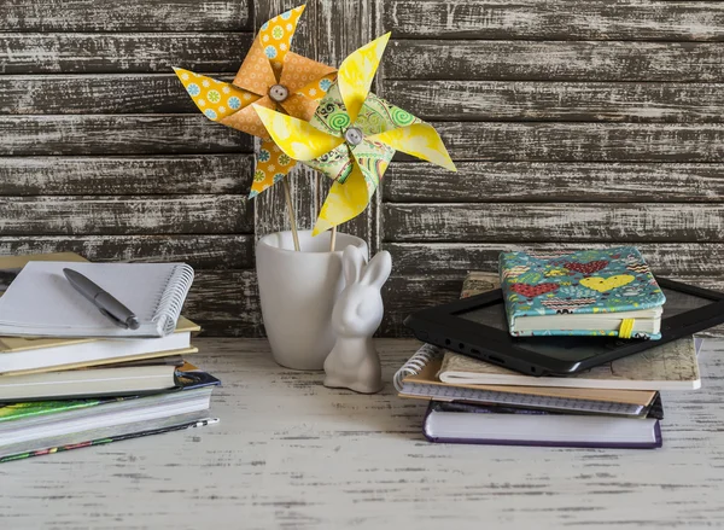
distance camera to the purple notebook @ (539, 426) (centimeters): 110
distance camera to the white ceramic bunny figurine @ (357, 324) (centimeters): 119
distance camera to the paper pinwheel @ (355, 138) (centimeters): 118
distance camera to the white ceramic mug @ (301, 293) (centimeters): 122
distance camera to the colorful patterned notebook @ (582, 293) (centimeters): 114
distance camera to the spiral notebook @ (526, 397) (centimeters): 109
